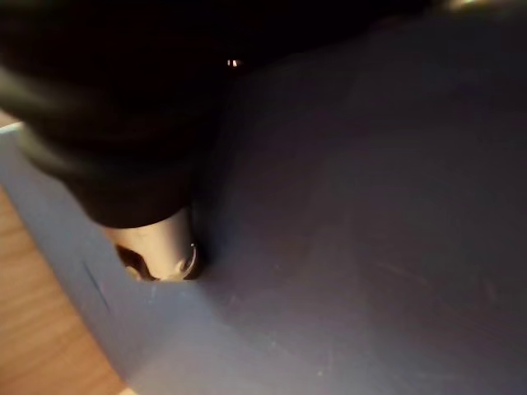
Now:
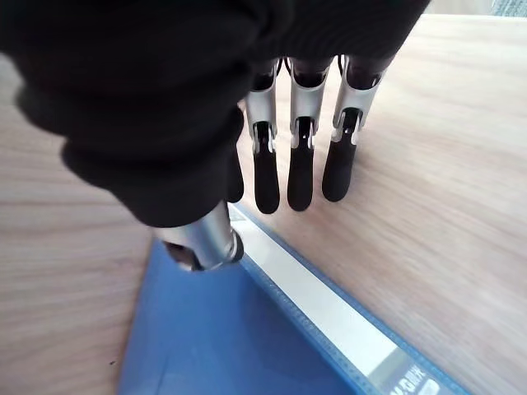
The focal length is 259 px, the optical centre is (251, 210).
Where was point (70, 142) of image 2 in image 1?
on the gripper
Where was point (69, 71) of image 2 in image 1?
on the gripper
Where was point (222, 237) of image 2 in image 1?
moved
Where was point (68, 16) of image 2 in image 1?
on the gripper
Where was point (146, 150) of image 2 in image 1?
on the gripper
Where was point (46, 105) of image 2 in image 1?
on the gripper
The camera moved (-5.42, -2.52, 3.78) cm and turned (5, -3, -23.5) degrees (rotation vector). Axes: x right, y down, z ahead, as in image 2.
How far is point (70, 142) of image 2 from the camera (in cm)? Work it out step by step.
In image 1: it moves with the camera, so can't triangulate
Depth: about 5.7 cm
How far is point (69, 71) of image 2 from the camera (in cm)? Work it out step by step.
In image 1: it moves with the camera, so can't triangulate
Depth: about 4.3 cm
